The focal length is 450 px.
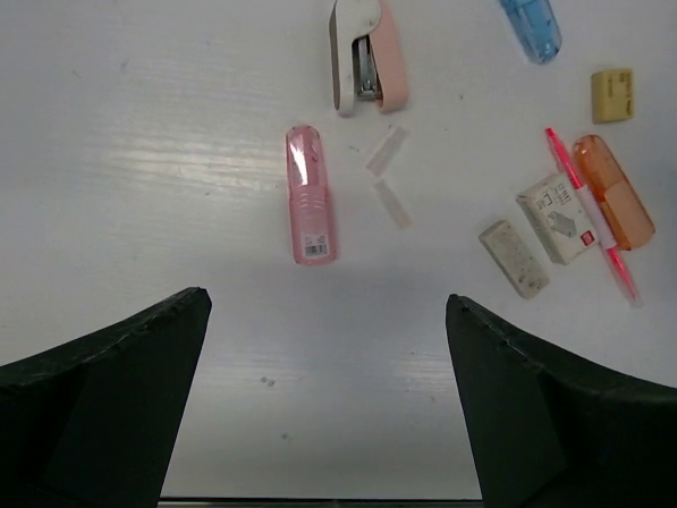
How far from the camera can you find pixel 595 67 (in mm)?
290

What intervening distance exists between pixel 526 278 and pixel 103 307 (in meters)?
0.27

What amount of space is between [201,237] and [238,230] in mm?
23

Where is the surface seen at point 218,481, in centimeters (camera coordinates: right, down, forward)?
(-8.0, 15.2, 29.6)

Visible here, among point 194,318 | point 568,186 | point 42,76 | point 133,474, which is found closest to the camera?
point 133,474

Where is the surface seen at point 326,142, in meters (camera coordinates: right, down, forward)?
(-0.008, -0.069, 0.276)

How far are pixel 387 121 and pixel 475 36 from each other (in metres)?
0.08

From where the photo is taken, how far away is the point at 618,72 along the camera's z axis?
280mm

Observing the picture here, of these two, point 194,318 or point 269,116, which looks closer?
point 194,318

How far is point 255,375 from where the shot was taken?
290 millimetres

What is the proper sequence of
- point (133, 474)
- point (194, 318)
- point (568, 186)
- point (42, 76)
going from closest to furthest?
1. point (133, 474)
2. point (194, 318)
3. point (42, 76)
4. point (568, 186)

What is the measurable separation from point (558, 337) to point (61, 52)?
36.3 cm

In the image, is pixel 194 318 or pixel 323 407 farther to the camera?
pixel 323 407

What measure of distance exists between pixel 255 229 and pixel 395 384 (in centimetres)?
14.0

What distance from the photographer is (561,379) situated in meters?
0.08

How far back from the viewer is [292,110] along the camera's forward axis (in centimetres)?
27.1

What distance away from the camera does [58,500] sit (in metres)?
0.08

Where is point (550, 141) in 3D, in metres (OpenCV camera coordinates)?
(0.141, -0.075, 0.292)

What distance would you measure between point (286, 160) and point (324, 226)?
46 millimetres

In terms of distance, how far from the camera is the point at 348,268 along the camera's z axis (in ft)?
0.95

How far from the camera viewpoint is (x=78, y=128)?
25.8cm

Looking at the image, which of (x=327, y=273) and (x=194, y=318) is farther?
(x=327, y=273)

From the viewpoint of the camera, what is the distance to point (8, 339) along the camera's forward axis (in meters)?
0.27
